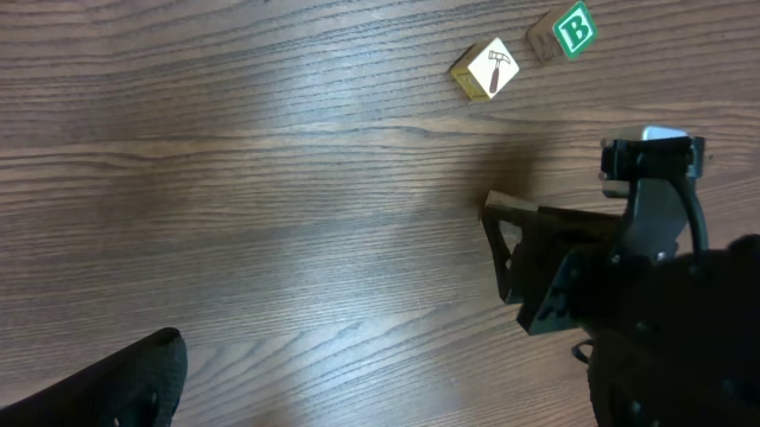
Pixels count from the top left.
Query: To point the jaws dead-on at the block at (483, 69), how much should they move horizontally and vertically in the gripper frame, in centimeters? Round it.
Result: Right: 7 cm, then up: 5 cm.
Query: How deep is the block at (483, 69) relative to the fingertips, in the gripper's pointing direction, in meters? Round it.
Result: 0.21 m.
